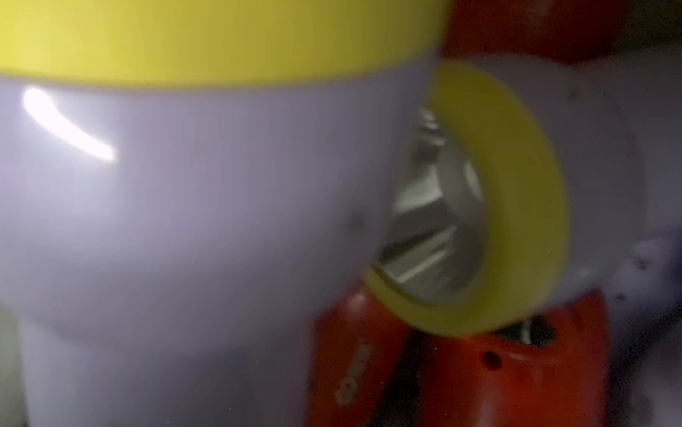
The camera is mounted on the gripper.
* **depth of pixel (352, 414) (inches):** 5.8
* **pixel (349, 344) distance from lens (inches):** 5.3
* **Euclidean pixel (480, 271)–pixel (349, 344) (inches):** 1.9
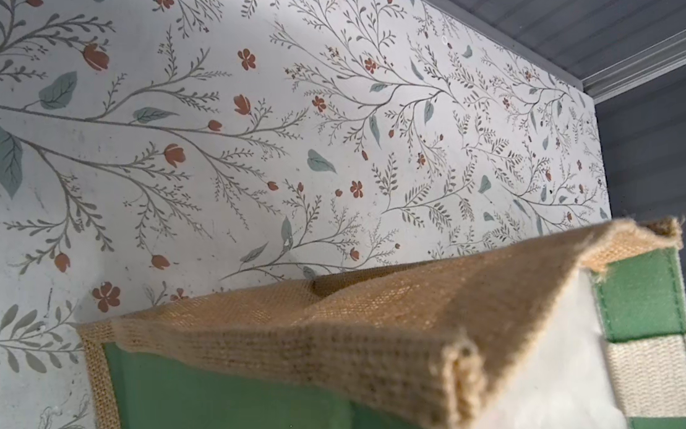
* **depth of pixel (414, 125) (inches):** 19.3
* **pixel (456, 74) distance from lens (inches):** 22.3
* **Euclidean pixel (414, 125)–pixel (456, 74) (inches):** 4.8
